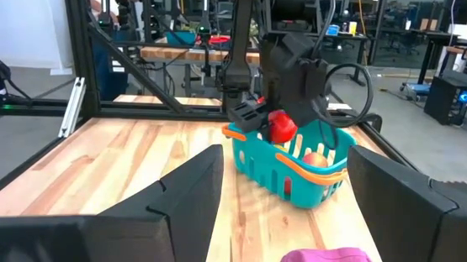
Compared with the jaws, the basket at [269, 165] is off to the left.
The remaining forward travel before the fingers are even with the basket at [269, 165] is 294mm.
